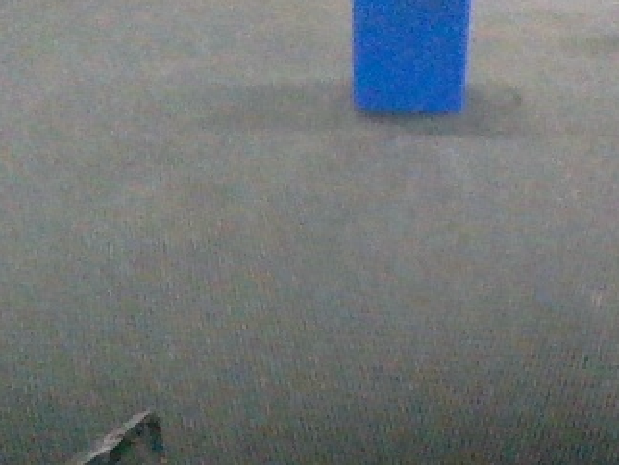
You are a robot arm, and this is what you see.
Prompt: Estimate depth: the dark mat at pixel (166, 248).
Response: 26 centimetres

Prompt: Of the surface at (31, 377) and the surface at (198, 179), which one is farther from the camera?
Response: The surface at (198, 179)

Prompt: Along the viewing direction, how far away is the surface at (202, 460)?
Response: 19 centimetres

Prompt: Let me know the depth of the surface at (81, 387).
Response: 21 centimetres

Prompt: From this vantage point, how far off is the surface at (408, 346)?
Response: 21 centimetres

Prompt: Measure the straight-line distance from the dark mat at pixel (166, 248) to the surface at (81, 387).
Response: 6 centimetres

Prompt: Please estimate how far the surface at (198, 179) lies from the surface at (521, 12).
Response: 32 centimetres

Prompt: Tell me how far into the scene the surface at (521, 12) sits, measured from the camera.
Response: 53 centimetres

